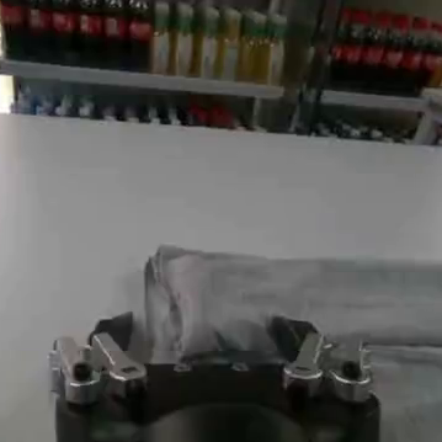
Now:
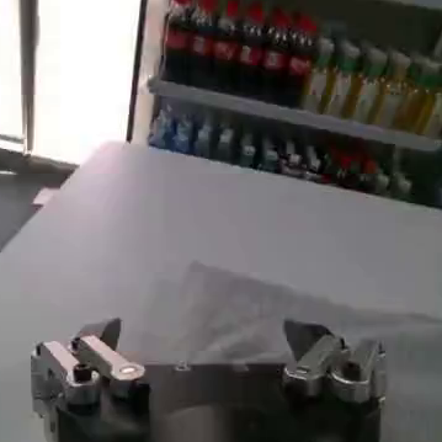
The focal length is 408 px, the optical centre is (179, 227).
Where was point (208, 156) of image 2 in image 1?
hidden
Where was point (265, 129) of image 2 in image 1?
[127, 101]
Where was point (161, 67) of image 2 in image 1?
[2, 45]
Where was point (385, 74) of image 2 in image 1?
[222, 30]
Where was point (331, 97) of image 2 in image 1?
[177, 58]
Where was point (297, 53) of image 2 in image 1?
[135, 18]
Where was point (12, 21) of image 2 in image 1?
out of view
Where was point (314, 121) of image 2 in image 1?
[166, 83]
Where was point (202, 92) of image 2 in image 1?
[49, 67]
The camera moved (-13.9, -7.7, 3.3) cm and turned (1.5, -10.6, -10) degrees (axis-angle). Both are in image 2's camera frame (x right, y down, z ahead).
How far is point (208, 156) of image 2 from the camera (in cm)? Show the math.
Same point in image 1: hidden, so can't triangulate
Estimated depth ≈ 132.2 cm
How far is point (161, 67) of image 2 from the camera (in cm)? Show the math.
Same point in image 1: (2, 45)
Lens distortion: small
With the camera's turn undone = (2, 45) rotated by (-1.5, 10.6, 10) degrees = (117, 47)
Disparity in x = 117 - 161 = -44 px
Pixels from centre = 117 - 179 = -62 px
Depth = (focal length × move right - pixels from centre × move ahead) / disparity = (408 × (-13.9) - (-62) × 3.3) / (-44) = (-5671.2 - (-204.6)) / (-44) = -5466.6 / (-44) = 124.2 cm
